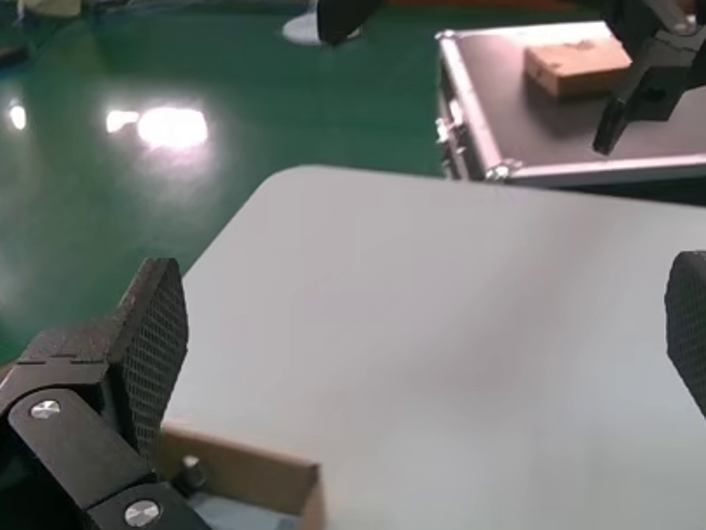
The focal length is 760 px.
The range from the camera to the point at <162, 529> is 8.7 cm.
The distance of the point at <197, 150> from the point at <461, 527> is about 201.3 cm.
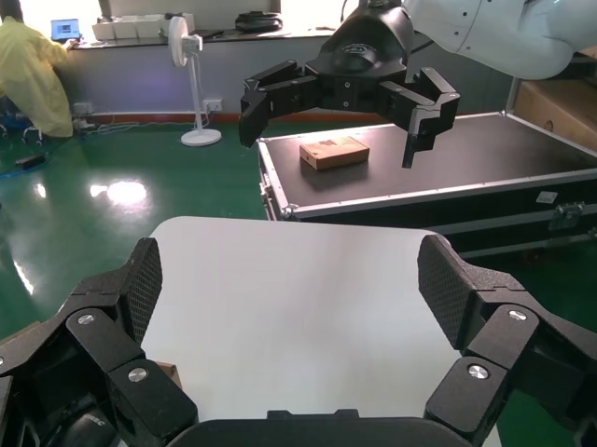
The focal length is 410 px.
The range from the camera to the point at <153, 189> is 246.3 cm.
The distance of the black case at <445, 177> from the point at <226, 67> is about 226.4 cm.
